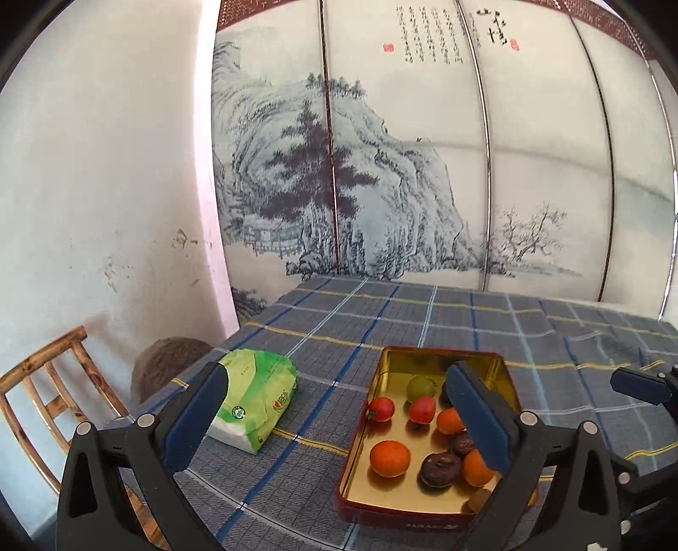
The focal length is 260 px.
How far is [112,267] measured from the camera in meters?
0.617

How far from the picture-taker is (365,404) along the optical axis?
0.255 m

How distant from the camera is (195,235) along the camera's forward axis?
0.948 m

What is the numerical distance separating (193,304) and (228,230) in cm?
34.4

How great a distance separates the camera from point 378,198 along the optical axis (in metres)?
0.774

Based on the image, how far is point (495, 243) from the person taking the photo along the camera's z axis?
71.4cm

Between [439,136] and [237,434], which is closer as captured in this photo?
[237,434]

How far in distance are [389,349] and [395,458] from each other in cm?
17.3

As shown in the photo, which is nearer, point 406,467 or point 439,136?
point 406,467

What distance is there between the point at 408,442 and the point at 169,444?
270 millimetres

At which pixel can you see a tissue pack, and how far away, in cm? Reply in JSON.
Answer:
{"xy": [254, 399], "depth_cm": 26.9}

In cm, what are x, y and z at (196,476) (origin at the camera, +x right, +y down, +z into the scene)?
(-15.4, 20.6, 19.9)

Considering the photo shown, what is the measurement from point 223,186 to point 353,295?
678 millimetres

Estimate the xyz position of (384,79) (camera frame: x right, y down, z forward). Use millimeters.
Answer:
(146, -653, 618)

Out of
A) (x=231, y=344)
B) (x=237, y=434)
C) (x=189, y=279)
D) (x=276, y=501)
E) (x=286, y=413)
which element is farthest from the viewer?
(x=189, y=279)

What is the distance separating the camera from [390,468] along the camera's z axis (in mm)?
197

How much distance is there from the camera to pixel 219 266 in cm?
104.1

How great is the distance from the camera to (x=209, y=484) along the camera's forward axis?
0.192 metres
